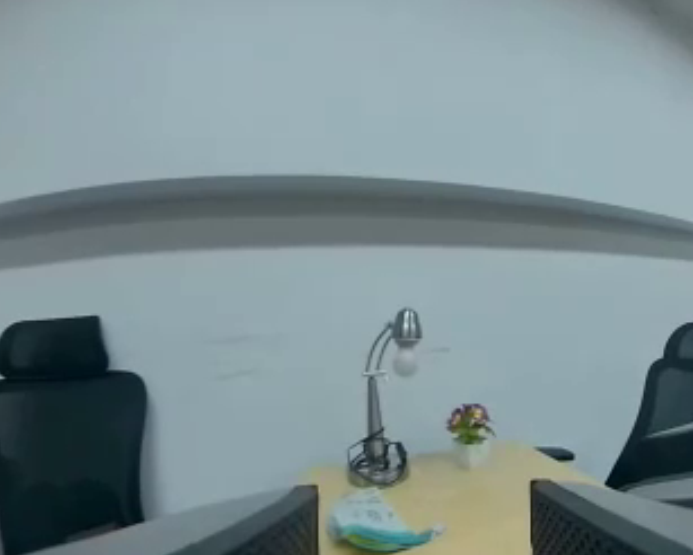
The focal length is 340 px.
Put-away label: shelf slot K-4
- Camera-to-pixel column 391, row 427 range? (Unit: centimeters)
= 100.2
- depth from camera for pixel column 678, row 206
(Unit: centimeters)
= 111.3
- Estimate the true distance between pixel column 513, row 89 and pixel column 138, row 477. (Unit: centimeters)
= 170.8
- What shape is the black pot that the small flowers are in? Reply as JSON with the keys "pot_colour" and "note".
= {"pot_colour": "white", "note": "The flowers are in a white pot, not a black one, and it looks roughly square-sided."}
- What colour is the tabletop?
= The tabletop is a pale yellow.
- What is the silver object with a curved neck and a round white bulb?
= It is a desk lamp.
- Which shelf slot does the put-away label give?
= Shelf slot K-4
